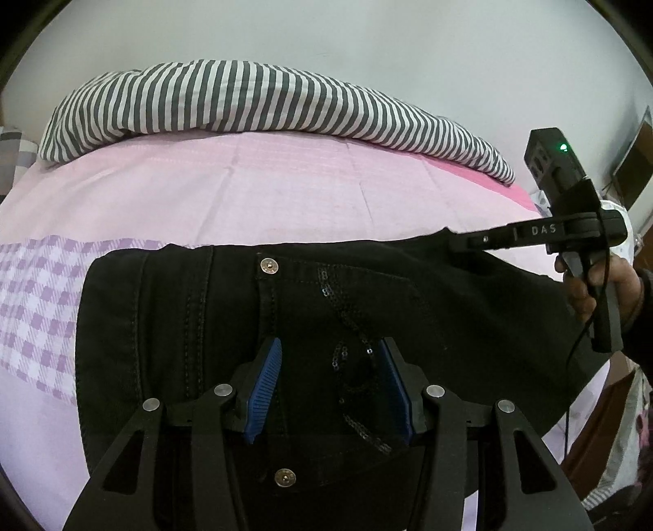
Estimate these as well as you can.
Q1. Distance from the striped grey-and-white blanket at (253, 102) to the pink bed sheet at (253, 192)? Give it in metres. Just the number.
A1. 0.144

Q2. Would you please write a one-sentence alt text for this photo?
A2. A wide-angle view of a dark garment spread over pink bedding, with a pair of black gripper jaws in front and a person's hand holding another black device at the right.

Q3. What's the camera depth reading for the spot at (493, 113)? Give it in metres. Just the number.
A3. 0.454

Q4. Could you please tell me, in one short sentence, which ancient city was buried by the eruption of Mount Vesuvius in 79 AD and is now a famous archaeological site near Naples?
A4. The city was Pompeii, which was buried in ash and pumice along with nearby towns such as Herculaneum.

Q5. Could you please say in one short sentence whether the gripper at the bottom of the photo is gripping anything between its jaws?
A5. The jaws are open over the black fabric and don't appear to be gripping anything between them.

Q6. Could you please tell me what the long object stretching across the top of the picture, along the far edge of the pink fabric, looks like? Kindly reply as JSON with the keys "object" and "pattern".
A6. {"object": "rolled or bunched fabric, like a blanket or pillow", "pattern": "grey and white stripes"}

